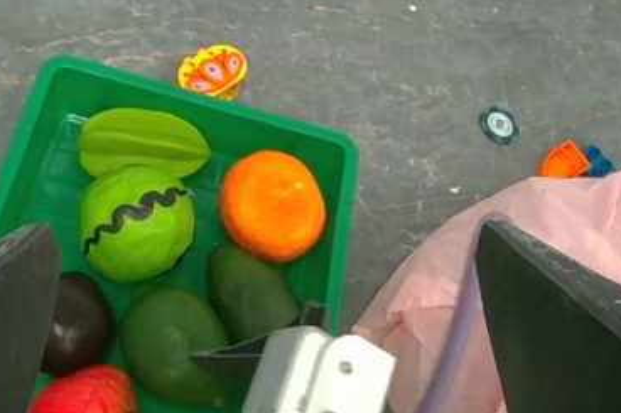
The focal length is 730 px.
1. To move the dark round fruit at (83, 324) onto the spot of the orange ball by the shortest path, which way does it go in the image, left or right?
right
2. Suppose the dark green fruit at (252, 299) is rotated so it points at the dark round fruit at (83, 324). Does it then point left or right in the camera's view?
left
